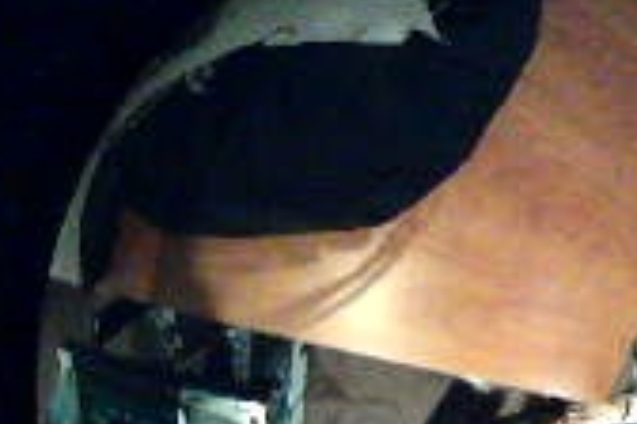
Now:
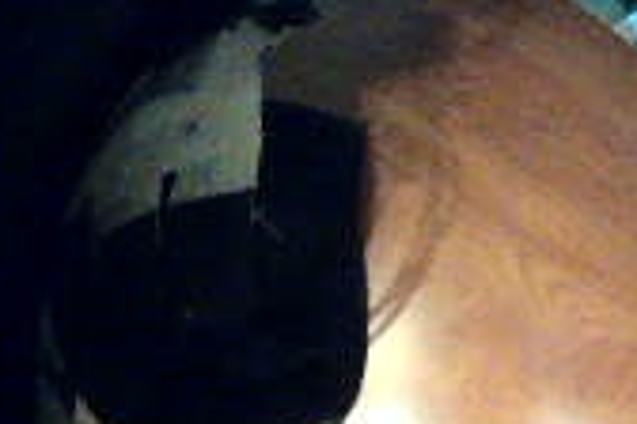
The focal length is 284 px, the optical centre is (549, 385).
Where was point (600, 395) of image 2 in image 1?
[561, 230]
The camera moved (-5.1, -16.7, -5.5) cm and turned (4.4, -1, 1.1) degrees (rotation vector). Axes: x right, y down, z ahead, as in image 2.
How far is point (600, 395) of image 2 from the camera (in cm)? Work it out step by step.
In image 1: (561, 230)
Lens distortion: too large to triangulate
Depth by eye ≈ 36.9 cm
